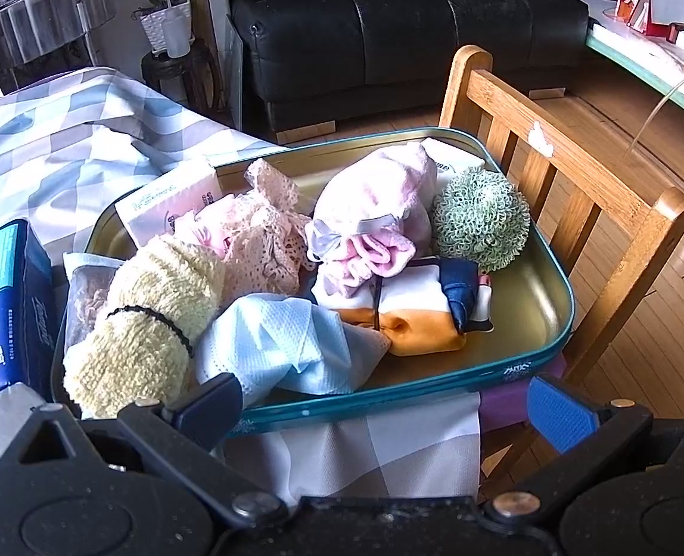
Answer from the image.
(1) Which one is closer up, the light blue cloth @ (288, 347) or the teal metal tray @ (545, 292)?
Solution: The nearer one is the light blue cloth.
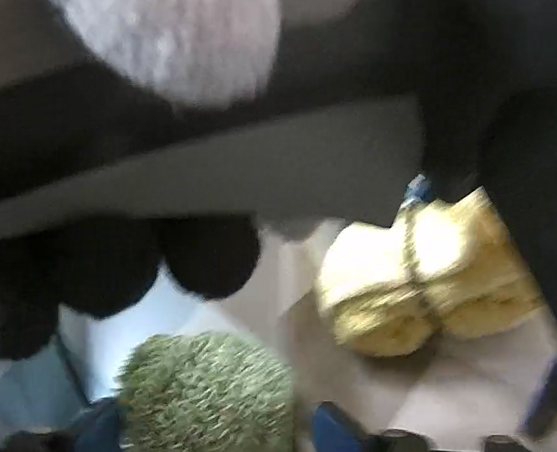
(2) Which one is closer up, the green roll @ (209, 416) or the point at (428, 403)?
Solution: The nearer one is the green roll @ (209, 416).
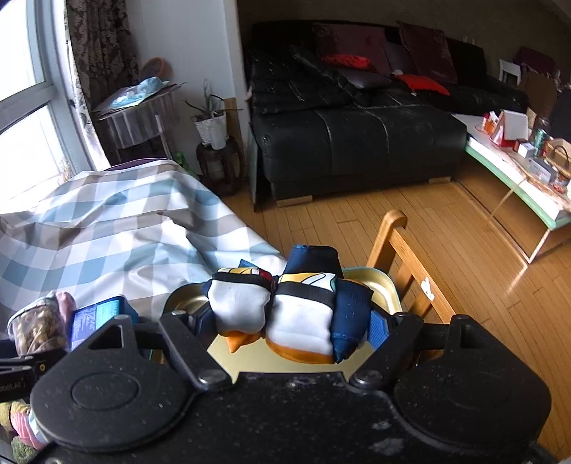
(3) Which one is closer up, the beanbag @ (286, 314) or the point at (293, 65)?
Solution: The nearer one is the beanbag @ (286, 314).
